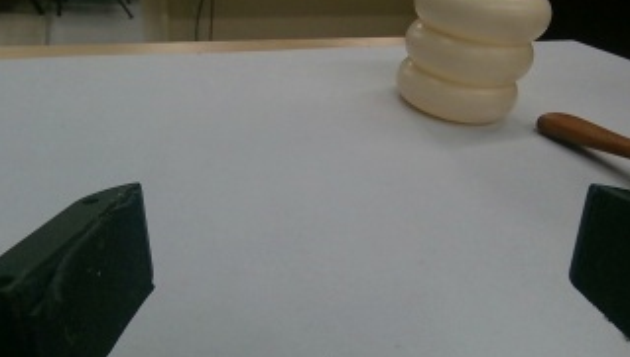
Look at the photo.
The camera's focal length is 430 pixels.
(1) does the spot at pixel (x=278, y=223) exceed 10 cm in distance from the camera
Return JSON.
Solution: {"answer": true}
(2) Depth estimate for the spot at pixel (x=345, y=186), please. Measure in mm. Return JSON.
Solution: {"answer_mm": 257}
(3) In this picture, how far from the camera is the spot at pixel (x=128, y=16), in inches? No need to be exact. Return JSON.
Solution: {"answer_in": 116}
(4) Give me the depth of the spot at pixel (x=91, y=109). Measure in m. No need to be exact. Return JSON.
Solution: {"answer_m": 0.30}
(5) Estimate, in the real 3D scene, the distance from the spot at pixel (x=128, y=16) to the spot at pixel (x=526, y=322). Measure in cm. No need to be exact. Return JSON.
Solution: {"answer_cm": 330}
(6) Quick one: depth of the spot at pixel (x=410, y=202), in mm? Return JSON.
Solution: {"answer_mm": 252}
